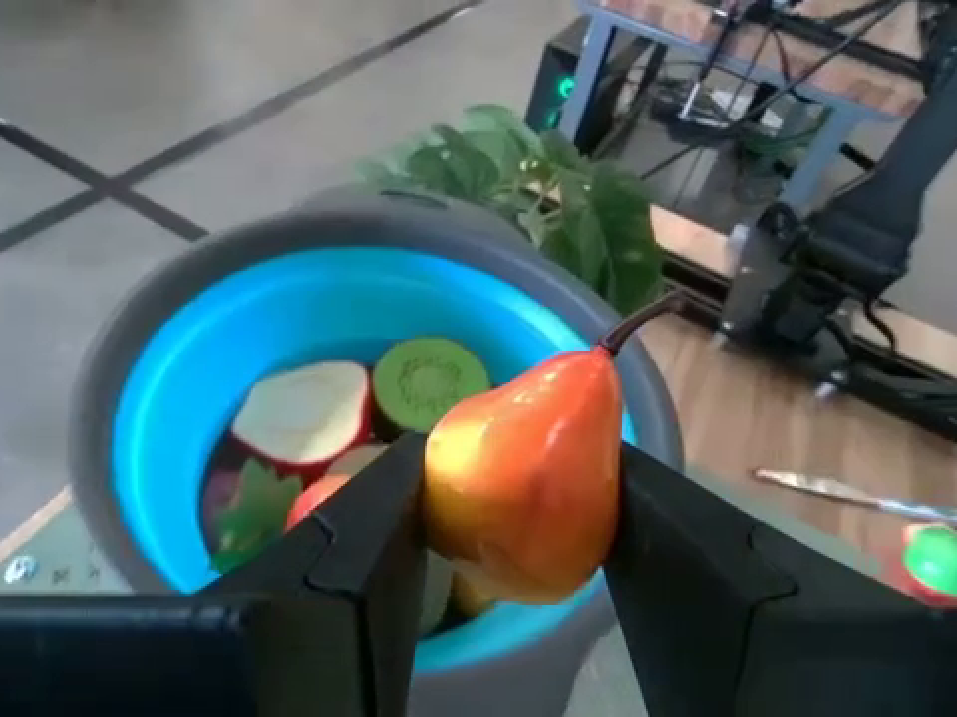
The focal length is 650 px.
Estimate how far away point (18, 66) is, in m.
2.362
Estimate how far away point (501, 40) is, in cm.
342.7
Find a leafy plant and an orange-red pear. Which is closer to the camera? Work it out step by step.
Leafy plant: at (537, 184), depth ≈ 36.1 cm
Orange-red pear: at (527, 475), depth ≈ 8.6 cm
Comparison: 8.6 < 36.1
Closer to the camera: orange-red pear
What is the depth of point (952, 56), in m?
0.473
